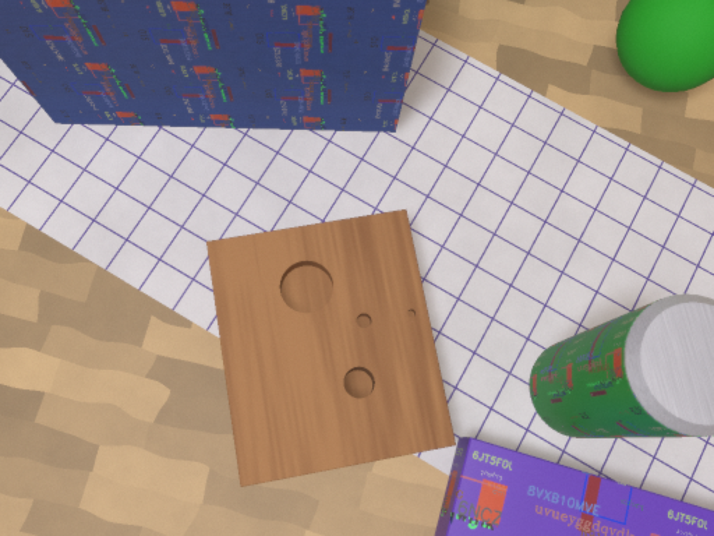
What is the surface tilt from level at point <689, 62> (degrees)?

Around 61°

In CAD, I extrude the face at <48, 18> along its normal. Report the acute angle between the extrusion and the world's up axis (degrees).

Around 90°

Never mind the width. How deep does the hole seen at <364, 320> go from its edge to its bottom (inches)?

Around 0.3 inches

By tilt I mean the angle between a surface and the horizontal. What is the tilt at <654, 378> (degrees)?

Around 0°

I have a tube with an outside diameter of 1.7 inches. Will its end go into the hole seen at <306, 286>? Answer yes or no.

No

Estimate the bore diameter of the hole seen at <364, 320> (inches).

Around 0.3 inches

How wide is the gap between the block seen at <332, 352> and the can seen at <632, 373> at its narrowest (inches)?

Around 2.0 inches

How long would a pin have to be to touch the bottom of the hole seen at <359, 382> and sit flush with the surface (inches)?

Around 0.7 inches

